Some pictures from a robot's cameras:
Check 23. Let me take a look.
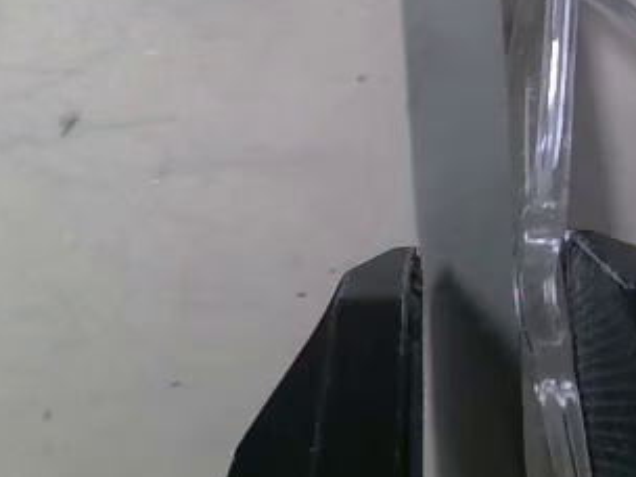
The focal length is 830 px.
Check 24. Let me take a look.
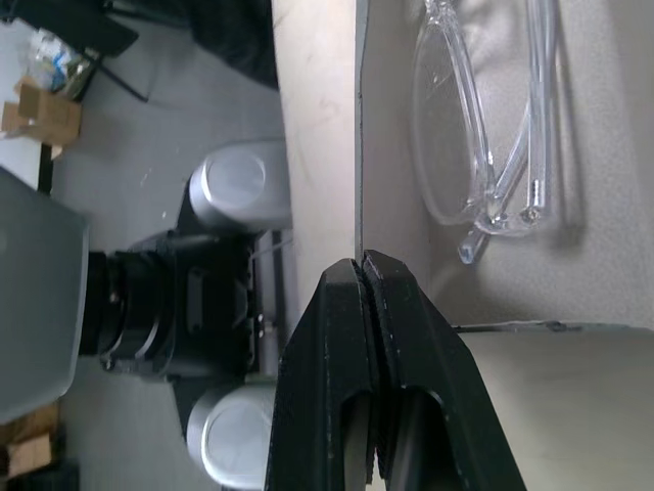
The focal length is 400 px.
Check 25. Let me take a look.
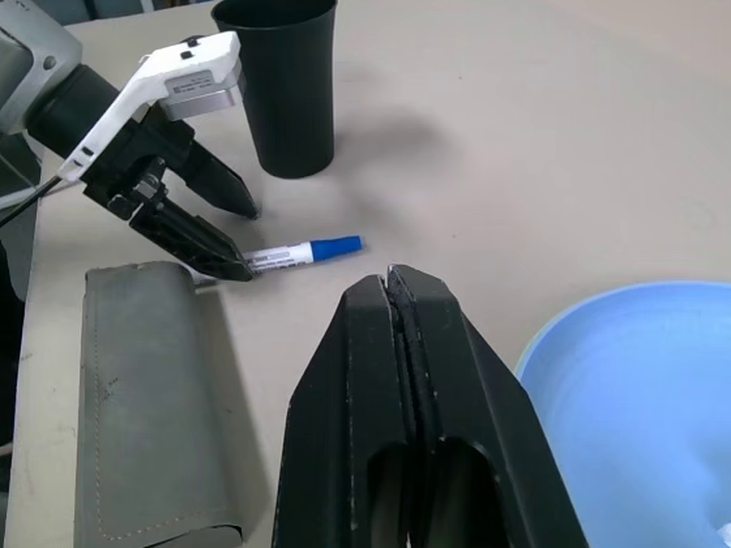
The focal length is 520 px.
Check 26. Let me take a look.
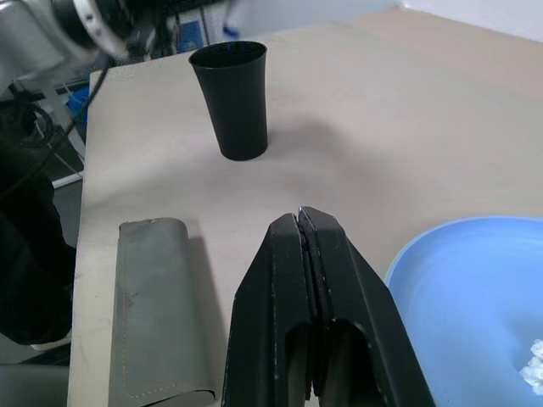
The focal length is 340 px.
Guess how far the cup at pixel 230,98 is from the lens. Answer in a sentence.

It's 33.1 cm away.

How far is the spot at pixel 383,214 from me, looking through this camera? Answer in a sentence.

It's about 29.0 cm away.

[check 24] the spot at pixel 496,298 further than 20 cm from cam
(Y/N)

N

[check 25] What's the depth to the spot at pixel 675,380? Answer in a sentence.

I'd say 23.4 cm.

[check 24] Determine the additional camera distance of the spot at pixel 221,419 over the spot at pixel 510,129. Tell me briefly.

Looks like 19.2 cm.

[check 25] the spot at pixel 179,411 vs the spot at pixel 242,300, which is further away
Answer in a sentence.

The spot at pixel 242,300, it's more distant.

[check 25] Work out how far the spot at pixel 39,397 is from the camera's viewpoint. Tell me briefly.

Roughly 24.3 cm.

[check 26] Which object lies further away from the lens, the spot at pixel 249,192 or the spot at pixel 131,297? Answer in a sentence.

The spot at pixel 249,192 is further.

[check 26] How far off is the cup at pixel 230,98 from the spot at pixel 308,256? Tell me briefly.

Estimated: 28.6 cm.

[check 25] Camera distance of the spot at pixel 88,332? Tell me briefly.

Estimated at 24.8 cm.

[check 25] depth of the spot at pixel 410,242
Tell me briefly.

Approximately 31.3 cm.

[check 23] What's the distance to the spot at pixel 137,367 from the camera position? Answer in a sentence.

The depth is 13.9 cm.

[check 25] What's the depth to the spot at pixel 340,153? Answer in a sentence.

It's 38.9 cm away.

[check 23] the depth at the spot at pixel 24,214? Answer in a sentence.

That's 15.2 cm.

